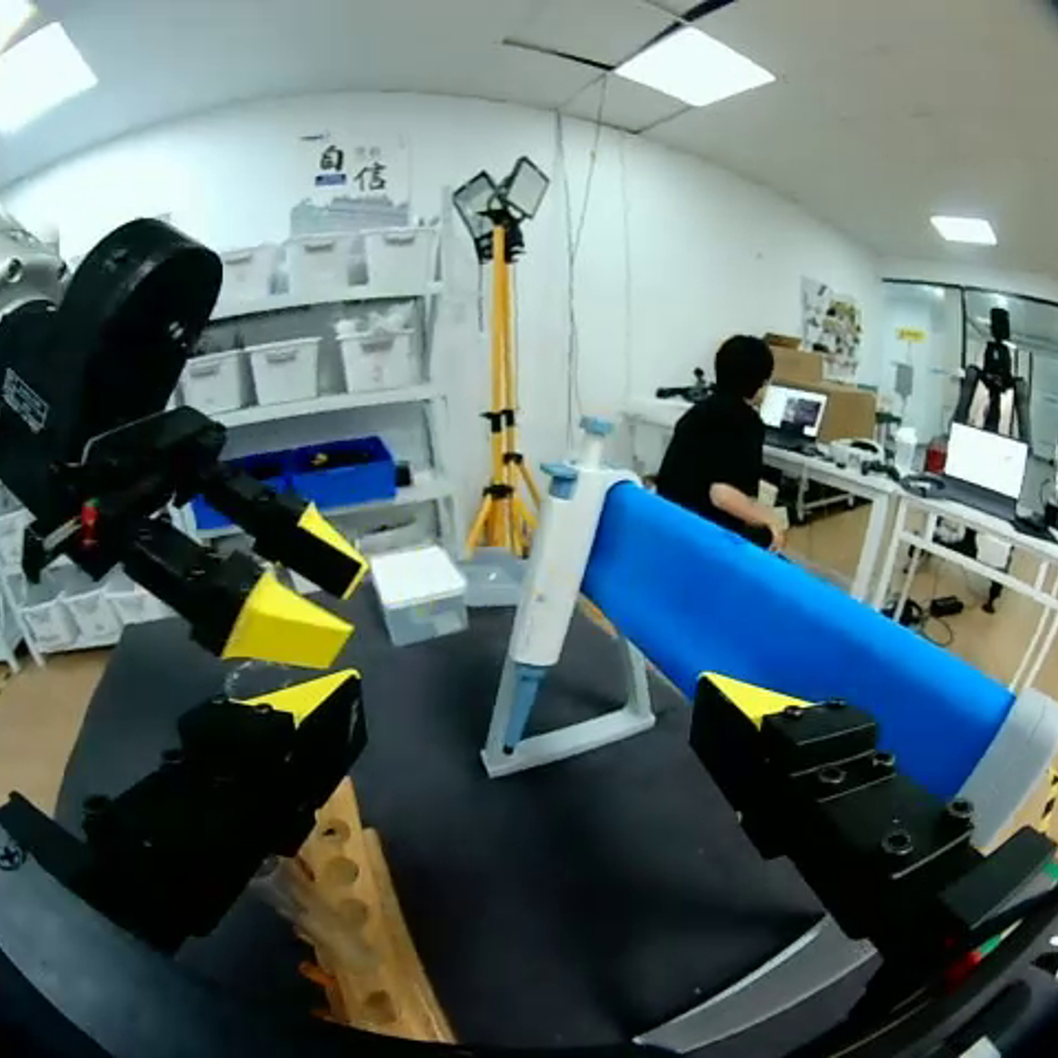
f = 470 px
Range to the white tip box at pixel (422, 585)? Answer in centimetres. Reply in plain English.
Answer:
55.8 cm or so.
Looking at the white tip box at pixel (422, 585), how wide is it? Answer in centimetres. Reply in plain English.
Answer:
Looks like 10.5 cm.
